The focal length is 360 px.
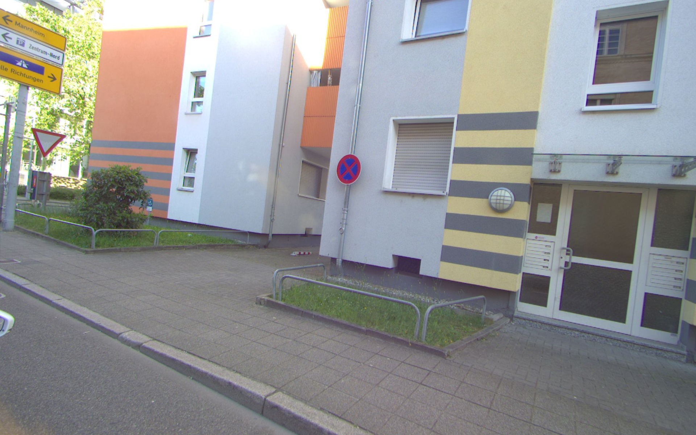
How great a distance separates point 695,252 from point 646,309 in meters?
0.98

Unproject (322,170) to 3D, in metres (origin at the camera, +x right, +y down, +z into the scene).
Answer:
(-1.16, -2.37, 15.48)

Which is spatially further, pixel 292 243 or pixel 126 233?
pixel 292 243

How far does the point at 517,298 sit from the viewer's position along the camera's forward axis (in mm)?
5862

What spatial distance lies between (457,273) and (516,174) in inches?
72.0

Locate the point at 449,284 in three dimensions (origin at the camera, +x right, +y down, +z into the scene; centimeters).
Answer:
(178, 99, 639)

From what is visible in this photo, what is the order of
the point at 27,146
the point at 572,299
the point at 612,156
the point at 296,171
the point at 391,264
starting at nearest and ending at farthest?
the point at 612,156
the point at 572,299
the point at 391,264
the point at 296,171
the point at 27,146

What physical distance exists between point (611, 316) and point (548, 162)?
2425 mm

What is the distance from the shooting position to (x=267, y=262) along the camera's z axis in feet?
31.0

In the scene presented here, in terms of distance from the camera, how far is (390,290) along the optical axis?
6806 millimetres

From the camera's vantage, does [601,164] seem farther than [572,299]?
No

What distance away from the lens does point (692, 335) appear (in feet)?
15.5

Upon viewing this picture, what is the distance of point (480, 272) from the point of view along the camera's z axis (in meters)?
5.98

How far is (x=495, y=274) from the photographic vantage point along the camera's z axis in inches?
231

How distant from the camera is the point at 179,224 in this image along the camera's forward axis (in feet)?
45.1

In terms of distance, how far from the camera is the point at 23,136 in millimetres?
29290

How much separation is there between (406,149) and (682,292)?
471cm

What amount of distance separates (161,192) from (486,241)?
12.6 meters

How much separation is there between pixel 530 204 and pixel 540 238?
0.58 m

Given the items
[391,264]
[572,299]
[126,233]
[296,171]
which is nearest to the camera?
[572,299]

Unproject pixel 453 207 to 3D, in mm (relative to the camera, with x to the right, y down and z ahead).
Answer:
(1812, -326, 6235)

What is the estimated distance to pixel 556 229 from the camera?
5858 millimetres
